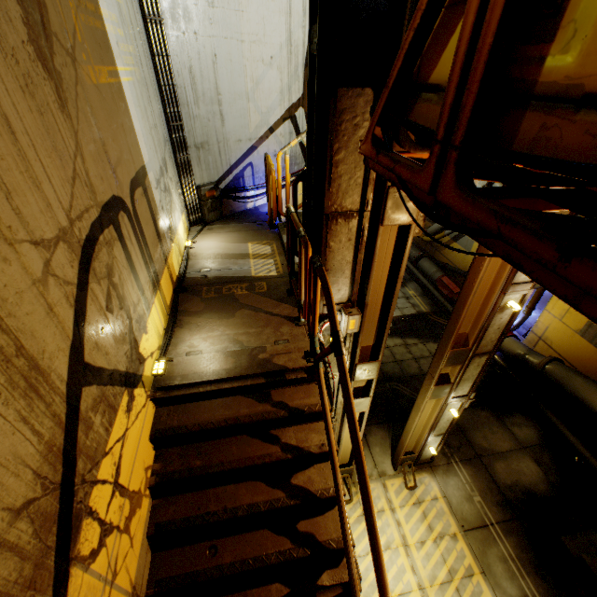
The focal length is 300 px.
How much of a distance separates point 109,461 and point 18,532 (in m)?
0.90

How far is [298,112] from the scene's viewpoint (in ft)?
24.6

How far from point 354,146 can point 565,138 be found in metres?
2.23

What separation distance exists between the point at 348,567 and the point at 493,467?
25.5 ft

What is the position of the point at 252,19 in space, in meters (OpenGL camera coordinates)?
(-0.90, 5.44, -5.81)

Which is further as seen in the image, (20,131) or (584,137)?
(20,131)

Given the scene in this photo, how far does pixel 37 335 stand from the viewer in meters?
1.71

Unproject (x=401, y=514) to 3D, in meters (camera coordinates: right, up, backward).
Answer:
(2.58, -5.39, -7.46)

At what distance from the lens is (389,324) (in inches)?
184

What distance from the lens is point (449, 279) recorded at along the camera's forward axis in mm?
14430

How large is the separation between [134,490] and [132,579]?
25.8 inches

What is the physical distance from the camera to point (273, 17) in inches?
240

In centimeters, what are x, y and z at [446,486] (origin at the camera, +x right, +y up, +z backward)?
(395, -502, -797)

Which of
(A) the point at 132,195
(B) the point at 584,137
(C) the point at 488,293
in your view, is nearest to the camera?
(B) the point at 584,137

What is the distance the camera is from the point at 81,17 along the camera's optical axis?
8.71ft

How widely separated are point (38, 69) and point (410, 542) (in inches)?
388

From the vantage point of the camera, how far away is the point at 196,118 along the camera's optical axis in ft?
19.2

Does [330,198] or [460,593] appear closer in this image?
[330,198]

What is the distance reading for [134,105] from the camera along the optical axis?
384 centimetres

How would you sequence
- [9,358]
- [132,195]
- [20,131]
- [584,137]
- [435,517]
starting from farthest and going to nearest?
[435,517] > [132,195] > [20,131] > [9,358] > [584,137]

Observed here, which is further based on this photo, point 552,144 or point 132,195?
point 132,195

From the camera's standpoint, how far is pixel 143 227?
3664 millimetres

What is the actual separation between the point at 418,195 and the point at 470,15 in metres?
0.85
